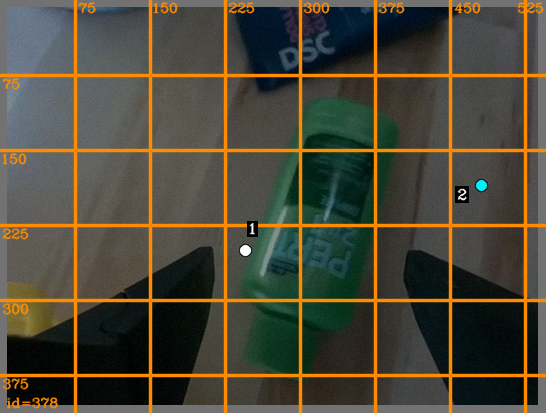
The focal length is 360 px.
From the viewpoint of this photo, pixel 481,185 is 15.1 cm away.
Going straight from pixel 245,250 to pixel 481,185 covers 10.4 cm.
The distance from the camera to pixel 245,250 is 14.1 cm.
